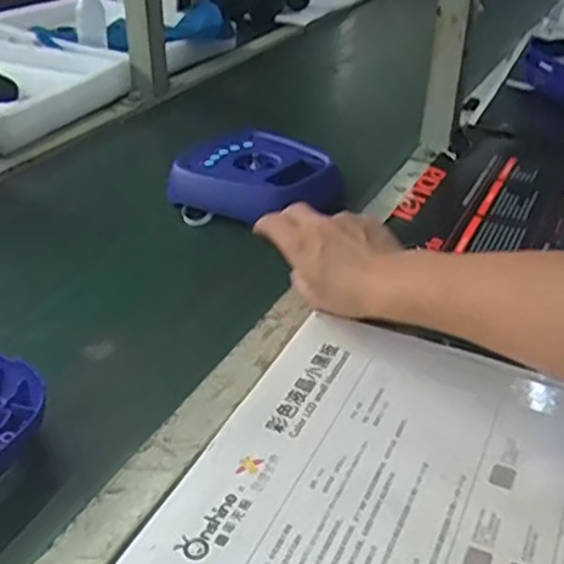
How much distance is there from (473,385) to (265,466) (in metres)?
0.175

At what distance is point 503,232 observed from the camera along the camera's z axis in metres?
0.760

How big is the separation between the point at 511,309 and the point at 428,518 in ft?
0.456

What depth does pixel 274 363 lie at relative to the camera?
56.5 centimetres

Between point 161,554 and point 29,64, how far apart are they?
954mm

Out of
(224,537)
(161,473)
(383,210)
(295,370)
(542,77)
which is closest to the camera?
(224,537)

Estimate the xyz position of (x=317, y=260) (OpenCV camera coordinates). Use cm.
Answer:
(2.8, -1.7, 58.0)

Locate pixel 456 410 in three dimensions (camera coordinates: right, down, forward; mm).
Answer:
(125, 92, 523)

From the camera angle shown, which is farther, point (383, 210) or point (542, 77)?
point (542, 77)

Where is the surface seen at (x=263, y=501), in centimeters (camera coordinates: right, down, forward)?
(-1.1, 13.6, 44.8)

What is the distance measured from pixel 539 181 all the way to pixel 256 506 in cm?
59.6

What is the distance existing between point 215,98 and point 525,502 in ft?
3.032

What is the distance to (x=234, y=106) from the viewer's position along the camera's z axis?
4.072 ft

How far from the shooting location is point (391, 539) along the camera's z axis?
1.398 ft

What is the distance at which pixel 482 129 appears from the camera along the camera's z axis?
102.8cm

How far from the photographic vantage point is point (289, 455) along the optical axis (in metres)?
0.484

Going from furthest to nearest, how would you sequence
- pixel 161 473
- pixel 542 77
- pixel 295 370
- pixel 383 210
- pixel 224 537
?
pixel 542 77 > pixel 383 210 > pixel 295 370 > pixel 161 473 > pixel 224 537

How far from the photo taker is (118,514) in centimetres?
44.0

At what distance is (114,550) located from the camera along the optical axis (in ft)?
1.368

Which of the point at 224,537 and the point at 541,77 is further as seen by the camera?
the point at 541,77

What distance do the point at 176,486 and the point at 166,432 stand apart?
0.181 ft

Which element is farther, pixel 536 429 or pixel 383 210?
pixel 383 210

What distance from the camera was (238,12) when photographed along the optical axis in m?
1.565
